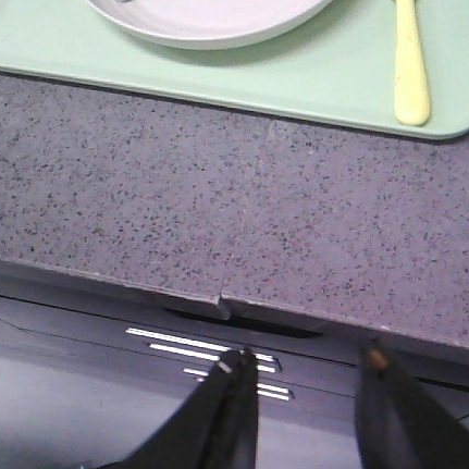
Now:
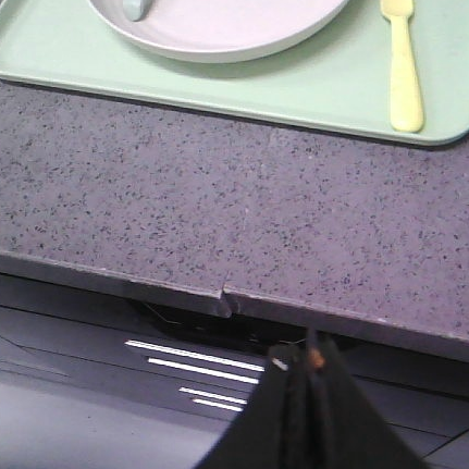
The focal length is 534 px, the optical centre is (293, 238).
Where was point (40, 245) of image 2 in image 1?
[31, 248]
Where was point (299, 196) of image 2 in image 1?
[299, 195]
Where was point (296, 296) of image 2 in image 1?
[296, 302]
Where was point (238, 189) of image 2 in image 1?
[235, 188]
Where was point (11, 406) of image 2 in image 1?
[18, 380]
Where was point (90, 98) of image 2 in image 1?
[79, 88]
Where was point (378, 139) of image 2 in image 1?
[381, 133]
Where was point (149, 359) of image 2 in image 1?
[151, 345]
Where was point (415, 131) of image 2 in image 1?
[421, 124]
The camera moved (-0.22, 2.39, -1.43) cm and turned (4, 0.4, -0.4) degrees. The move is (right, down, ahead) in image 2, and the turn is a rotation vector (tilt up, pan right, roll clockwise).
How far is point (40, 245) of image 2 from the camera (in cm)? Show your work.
Match in image 1: (31, 248)
Lens distortion: small
With the camera's turn undone = (31, 248) rotated by (-4, -0.4, 0.4) degrees = (25, 284)
Disparity in y = 284 - 245 = 39 px
Pixels from centre = 284 - 238 = 46 px
Depth = (focal length · move down - pixels from centre · move ahead) / disparity = (534 · 2.39 - 46 · (-1.43)) / 39 = (1276.26 - (-65.78)) / 39 = 1342.04 / 39 = 34.4 cm
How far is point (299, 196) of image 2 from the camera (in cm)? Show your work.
Match in image 1: (299, 195)
Lens distortion: small
With the camera's turn undone = (299, 195) rotated by (-4, -0.4, 0.4) degrees = (295, 232)
Disparity in y = 232 - 196 = 36 px
Pixels from centre = 232 - 238 = -6 px
Depth = (focal length · move down - pixels from centre · move ahead) / disparity = (534 · 2.39 - (-6) · (-1.43)) / 36 = (1276.26 - 8.58) / 36 = 1267.68 / 36 = 35.2 cm
